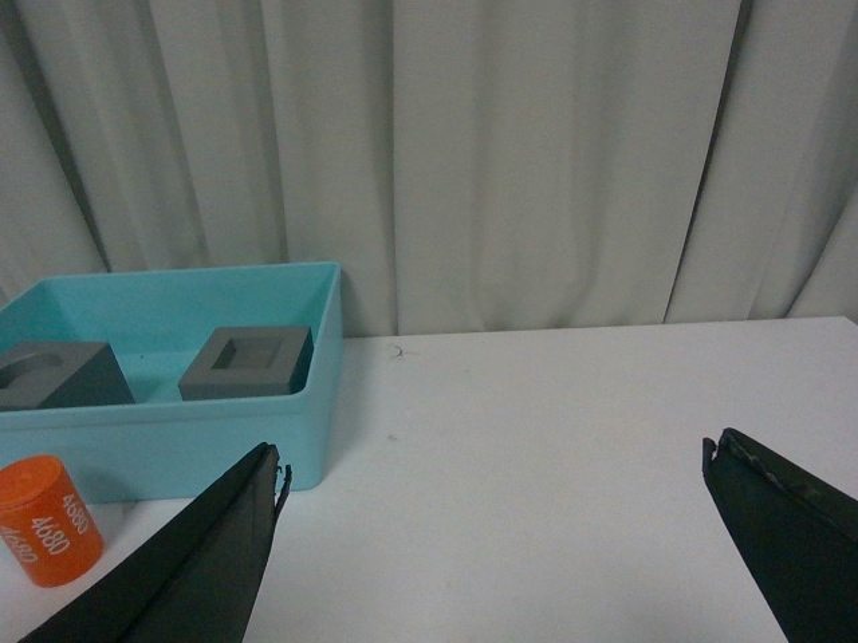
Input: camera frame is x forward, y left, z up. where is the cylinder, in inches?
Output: (13.4, 9.7, -5.1)
